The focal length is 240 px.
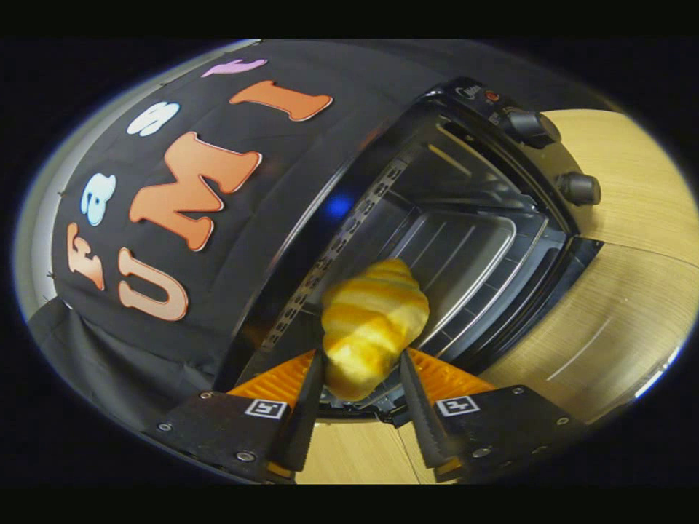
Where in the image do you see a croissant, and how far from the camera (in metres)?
(372,332), 0.126 metres

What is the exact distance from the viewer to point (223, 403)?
2.62 inches

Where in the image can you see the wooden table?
(638, 217)

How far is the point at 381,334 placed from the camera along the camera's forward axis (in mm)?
125

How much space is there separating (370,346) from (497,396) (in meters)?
0.07

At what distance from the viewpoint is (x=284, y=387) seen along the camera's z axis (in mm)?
94

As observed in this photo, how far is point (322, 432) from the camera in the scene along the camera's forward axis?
0.30 meters

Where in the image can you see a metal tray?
(464,251)

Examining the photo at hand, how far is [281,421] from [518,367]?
0.619 ft

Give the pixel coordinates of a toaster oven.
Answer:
(470, 211)

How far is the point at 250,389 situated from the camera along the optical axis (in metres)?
0.09

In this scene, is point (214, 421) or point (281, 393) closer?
point (214, 421)

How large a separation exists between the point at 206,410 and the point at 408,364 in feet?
0.33

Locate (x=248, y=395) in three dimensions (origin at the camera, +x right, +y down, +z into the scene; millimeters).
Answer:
(-45, 67, 83)

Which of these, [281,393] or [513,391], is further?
[281,393]

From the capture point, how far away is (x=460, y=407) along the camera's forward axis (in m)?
0.06

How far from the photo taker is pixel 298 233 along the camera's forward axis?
108 millimetres

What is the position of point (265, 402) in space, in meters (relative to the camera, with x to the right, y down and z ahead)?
(-0.033, 0.061, 0.072)

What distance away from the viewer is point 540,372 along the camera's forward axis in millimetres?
121
